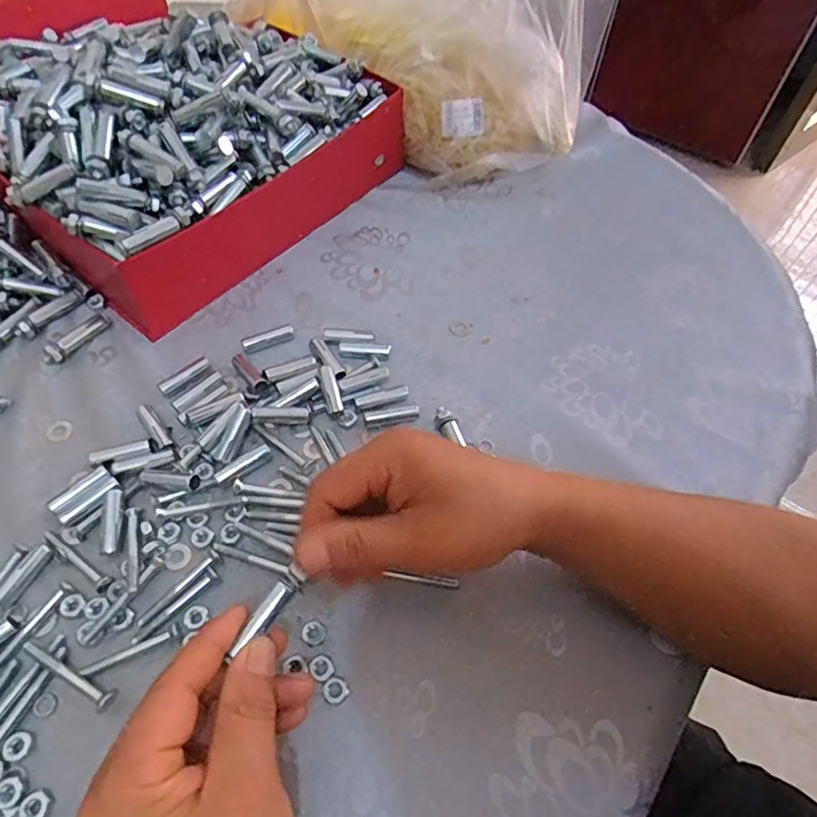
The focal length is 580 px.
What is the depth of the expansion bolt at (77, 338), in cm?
43.3
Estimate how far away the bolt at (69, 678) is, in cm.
31.1
